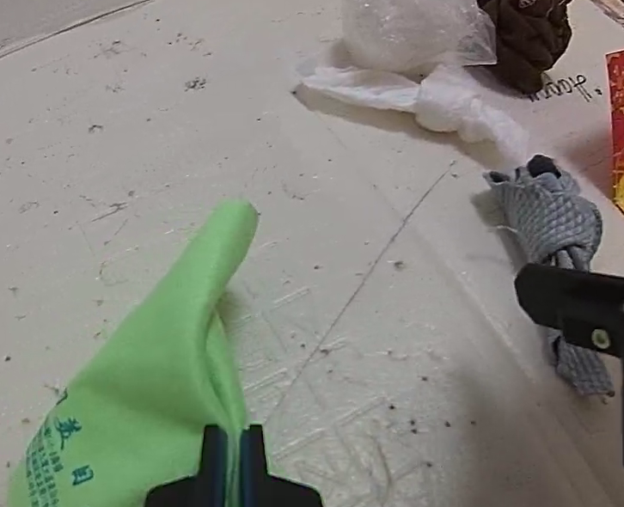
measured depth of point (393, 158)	0.254 m.
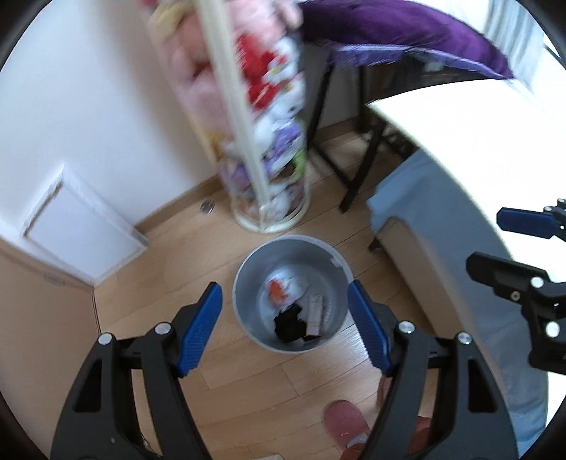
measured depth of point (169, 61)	0.244 m.
